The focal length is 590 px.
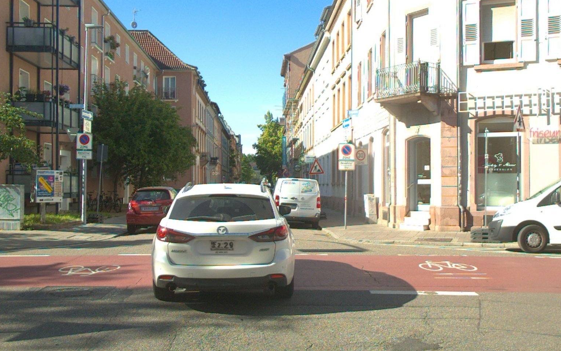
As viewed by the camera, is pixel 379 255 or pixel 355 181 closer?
pixel 379 255

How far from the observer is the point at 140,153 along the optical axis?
3227cm

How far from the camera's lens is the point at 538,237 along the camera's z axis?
43.7ft

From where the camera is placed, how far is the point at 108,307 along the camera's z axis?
7.16m

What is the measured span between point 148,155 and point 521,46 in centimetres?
2060

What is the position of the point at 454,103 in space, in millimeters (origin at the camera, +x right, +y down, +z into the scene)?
(5624, -2222, 18953)

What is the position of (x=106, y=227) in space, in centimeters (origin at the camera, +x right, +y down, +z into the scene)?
(-634, 180, 2159)

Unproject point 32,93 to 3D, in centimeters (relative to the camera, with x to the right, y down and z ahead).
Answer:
(-987, -309, 2359)

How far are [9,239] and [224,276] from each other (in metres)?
12.5

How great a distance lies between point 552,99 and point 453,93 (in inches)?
115

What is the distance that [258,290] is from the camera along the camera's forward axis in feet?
22.0

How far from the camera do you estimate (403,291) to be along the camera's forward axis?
8.25 meters

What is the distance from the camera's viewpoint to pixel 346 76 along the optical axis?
33.1 meters

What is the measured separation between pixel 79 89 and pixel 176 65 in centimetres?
2677

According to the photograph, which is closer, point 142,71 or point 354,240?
point 354,240

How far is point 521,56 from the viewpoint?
721 inches

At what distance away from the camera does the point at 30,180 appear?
77.9ft

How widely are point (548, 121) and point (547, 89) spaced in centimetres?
94

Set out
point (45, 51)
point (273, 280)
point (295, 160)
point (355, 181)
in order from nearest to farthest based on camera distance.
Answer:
point (273, 280)
point (45, 51)
point (355, 181)
point (295, 160)

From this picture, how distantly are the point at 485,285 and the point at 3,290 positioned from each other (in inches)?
273

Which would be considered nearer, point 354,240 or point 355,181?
point 354,240

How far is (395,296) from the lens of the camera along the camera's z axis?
7789 mm

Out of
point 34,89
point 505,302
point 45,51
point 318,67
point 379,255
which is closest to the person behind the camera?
point 505,302
